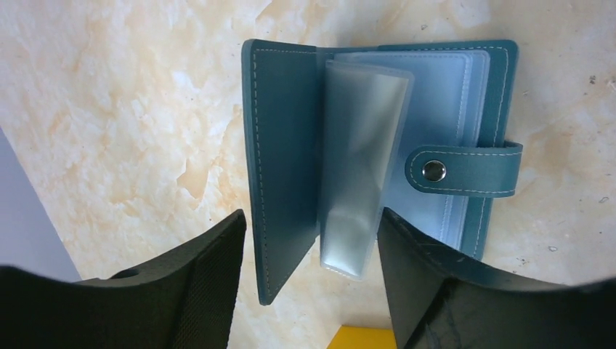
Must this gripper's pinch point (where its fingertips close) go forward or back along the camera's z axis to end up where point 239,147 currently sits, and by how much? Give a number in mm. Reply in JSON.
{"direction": "forward", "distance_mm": 69}

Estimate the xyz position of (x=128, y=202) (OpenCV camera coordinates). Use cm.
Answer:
(-18.6, 2.8, 31.4)

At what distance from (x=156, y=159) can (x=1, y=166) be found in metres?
0.348

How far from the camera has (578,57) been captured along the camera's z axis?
118 mm

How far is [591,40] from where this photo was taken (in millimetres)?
115

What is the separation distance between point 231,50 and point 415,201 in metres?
0.144

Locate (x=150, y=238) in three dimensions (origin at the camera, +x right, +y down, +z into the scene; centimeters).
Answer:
(-16.3, 6.4, 31.3)

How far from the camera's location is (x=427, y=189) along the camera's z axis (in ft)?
0.452

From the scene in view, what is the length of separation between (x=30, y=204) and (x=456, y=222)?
0.565 meters

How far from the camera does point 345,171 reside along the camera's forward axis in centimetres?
15.4

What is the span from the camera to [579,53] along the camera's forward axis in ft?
0.387

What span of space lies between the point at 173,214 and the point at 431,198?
0.739 ft

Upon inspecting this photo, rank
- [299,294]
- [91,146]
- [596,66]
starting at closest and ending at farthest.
[596,66], [299,294], [91,146]

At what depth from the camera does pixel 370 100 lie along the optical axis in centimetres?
13.7

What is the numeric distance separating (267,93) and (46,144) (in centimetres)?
39.6

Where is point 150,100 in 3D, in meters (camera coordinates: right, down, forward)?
(-0.131, -0.060, 0.252)

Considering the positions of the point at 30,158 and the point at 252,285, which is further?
the point at 30,158

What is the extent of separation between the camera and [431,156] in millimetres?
133

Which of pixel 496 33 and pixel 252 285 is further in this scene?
pixel 252 285

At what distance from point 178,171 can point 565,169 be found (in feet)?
0.831

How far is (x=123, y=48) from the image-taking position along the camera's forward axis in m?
0.251

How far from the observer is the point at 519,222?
144 millimetres

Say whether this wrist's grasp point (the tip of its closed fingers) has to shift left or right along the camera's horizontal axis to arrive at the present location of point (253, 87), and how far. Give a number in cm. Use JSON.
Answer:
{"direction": "left", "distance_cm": 2.1}

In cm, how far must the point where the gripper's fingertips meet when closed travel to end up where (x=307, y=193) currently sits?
1.5

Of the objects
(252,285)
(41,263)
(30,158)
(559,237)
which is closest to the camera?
(559,237)

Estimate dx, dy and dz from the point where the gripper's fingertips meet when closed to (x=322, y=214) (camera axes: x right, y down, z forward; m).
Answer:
(0.005, 0.003, 0.025)

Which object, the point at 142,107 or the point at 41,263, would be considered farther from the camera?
the point at 41,263
